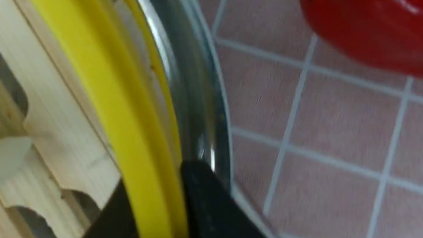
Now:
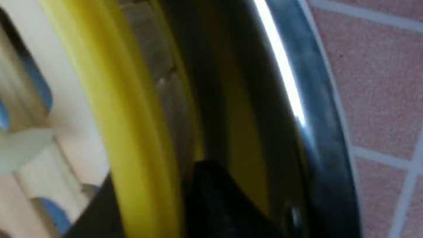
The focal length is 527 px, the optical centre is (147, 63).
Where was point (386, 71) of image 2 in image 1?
[268, 86]
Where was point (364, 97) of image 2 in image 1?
[255, 101]
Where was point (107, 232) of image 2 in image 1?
on the gripper
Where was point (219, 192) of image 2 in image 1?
on the gripper
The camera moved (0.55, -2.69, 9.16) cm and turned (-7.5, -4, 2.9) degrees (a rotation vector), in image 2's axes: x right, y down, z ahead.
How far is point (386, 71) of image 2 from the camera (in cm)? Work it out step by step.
In image 1: (268, 86)
Lens distortion: small
With the camera's turn undone = (268, 86) rotated by (7.5, 4, -2.9) degrees = (307, 9)
Parallax in x = 307 − 386 = -79 px
Pixels from centre = 307 − 147 = 160 px
Depth = (focal length × move right − pixels from centre × move ahead) / parallax = (527 × 0.55 − 160 × 9.16) / (-79) = (289.85 − 1465.6) / (-79) = -1175.75 / (-79) = 14.9 cm
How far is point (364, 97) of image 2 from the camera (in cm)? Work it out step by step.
In image 1: (255, 101)
Lens distortion: small
With the camera's turn undone = (255, 101) rotated by (7.5, 4, -2.9) degrees = (294, 25)
Parallax in y = 25 − 97 = -72 px
Pixels from centre = 25 − 63 = -38 px
Depth = (focal length × move down − pixels from centre × move ahead) / parallax = (527 × (-2.69) − (-38) × 9.16) / (-72) = (-1417.63 − (-348.08)) / (-72) = -1069.55 / (-72) = 14.9 cm
